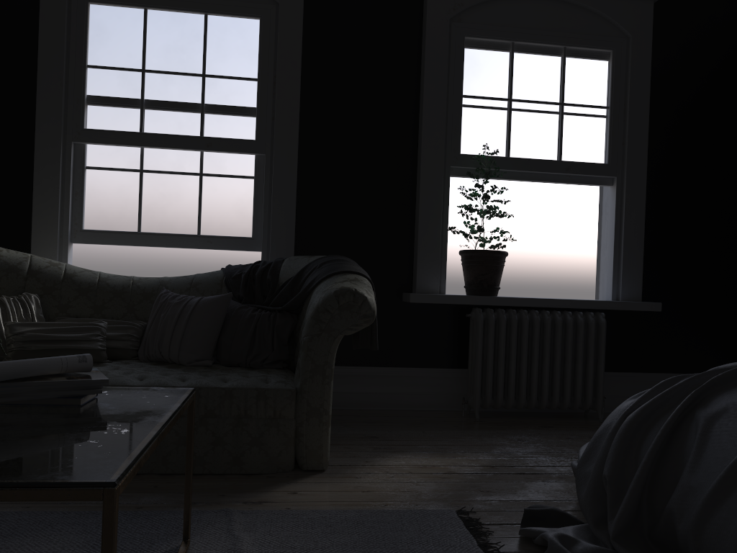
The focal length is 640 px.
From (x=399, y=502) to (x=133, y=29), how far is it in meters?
3.83

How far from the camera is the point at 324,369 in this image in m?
3.23

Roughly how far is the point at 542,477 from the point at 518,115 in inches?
114

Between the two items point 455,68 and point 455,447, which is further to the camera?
point 455,68

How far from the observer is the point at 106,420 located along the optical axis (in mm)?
1703

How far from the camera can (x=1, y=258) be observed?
3.94 metres

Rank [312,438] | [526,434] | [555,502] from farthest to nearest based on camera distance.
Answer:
[526,434] > [312,438] > [555,502]

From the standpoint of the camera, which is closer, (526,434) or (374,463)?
(374,463)

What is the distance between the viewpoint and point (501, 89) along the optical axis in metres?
4.99

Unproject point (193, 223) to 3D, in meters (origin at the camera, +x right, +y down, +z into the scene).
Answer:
(-1.30, -0.49, 4.75)

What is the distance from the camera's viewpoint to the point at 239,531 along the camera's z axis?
240 cm

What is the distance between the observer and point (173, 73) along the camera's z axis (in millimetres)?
4660

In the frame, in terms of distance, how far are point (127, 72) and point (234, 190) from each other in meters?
1.13

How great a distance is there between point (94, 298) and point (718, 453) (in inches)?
138

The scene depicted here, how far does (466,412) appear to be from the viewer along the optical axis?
16.3 ft

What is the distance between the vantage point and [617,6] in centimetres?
505

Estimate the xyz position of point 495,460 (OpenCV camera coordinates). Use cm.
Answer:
(71, 96, 359)

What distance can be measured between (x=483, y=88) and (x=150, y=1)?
8.35 ft

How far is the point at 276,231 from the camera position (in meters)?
4.72

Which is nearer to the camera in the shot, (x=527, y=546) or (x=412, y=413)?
(x=527, y=546)

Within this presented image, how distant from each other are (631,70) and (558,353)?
2333mm

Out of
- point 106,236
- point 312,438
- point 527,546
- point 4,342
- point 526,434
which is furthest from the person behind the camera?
point 106,236

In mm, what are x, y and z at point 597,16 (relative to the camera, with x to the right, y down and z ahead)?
(1825, -2167, 5079)
